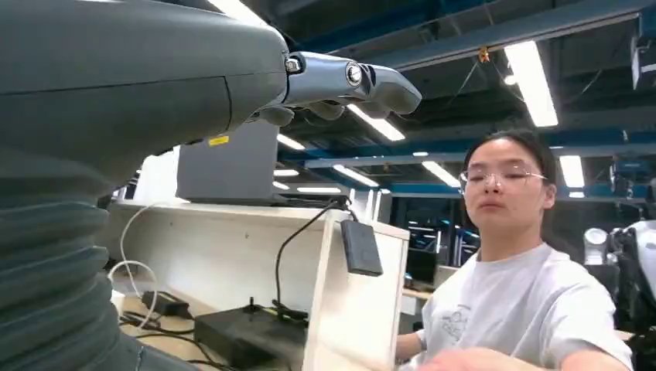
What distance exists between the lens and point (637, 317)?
1.36m

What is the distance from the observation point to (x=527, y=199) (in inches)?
23.88
